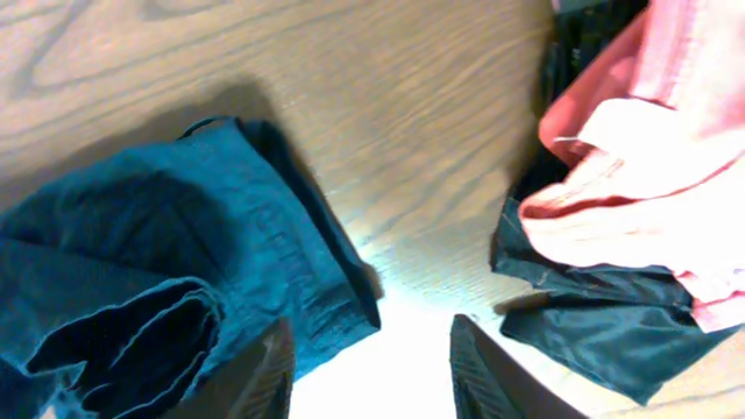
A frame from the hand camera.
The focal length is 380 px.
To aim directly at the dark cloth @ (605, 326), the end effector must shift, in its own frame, down.
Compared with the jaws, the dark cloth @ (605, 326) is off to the right.
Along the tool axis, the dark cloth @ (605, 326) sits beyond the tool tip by 179 millimeters.
